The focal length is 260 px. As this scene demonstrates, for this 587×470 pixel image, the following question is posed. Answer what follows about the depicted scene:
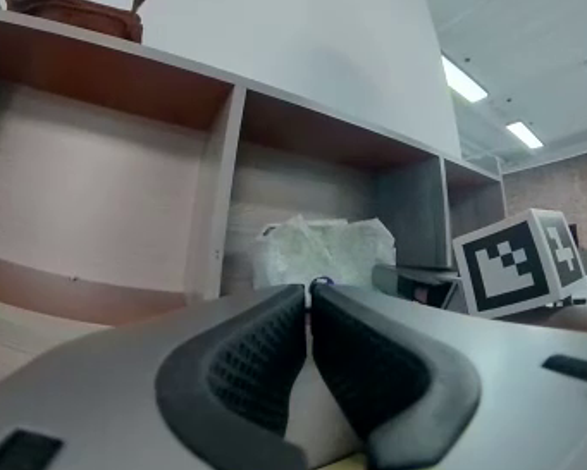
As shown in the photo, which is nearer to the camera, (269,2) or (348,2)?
(269,2)

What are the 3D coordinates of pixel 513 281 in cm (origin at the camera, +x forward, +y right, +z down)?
(15.0, 14.8, 4.1)

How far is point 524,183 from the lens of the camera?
4259 mm

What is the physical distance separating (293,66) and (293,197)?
228mm

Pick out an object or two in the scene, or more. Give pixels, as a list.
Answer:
- pack (322, 247)

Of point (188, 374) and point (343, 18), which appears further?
point (343, 18)

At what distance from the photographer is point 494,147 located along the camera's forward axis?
3.705 m

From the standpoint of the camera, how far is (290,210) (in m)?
0.376

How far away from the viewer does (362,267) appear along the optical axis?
0.944ft

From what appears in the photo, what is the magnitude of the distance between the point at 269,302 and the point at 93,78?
0.271 meters

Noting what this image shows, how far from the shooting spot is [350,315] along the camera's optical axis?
0.300 feet

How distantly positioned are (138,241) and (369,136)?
11.88 inches

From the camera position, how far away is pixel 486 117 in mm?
2857

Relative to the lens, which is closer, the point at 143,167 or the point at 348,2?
the point at 143,167

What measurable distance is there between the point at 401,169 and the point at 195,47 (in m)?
0.383

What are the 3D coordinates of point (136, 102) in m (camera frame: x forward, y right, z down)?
(0.239, -0.178, -0.137)

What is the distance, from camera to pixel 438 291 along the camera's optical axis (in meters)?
0.211

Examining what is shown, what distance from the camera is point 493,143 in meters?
3.567
